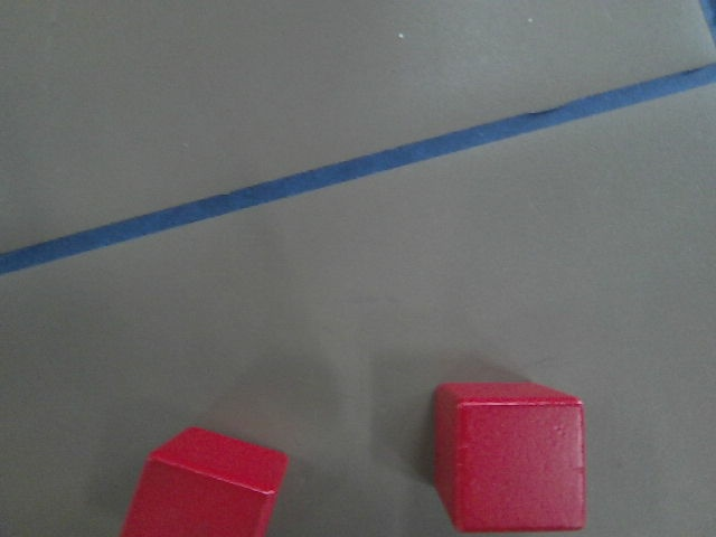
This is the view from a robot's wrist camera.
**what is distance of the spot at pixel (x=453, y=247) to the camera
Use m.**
Roughly 0.267 m from the viewpoint.

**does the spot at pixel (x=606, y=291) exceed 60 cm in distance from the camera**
no

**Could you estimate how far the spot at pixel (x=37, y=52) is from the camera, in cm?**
About 26.6 cm from the camera.

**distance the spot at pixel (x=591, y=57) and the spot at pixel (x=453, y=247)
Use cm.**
Roughly 13.0 cm in a straight line.

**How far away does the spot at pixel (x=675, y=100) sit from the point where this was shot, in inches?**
11.1 in from the camera.

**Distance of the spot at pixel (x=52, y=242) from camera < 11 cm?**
no

